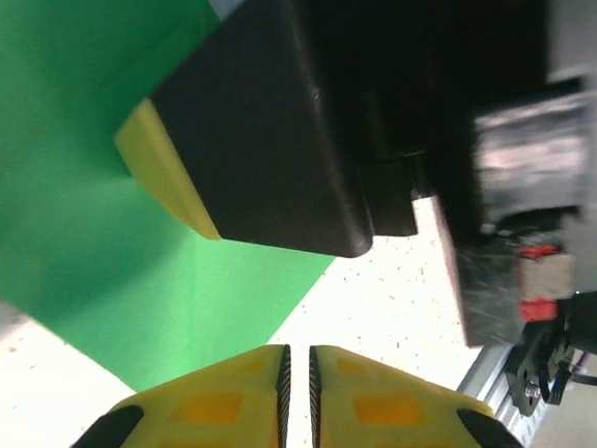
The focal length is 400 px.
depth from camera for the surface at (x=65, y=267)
0.109m

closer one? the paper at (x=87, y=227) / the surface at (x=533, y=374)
the paper at (x=87, y=227)

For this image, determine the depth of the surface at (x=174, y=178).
0.087m

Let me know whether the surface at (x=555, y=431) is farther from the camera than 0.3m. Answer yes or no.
yes

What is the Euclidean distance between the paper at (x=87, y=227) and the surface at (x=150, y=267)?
0.022m

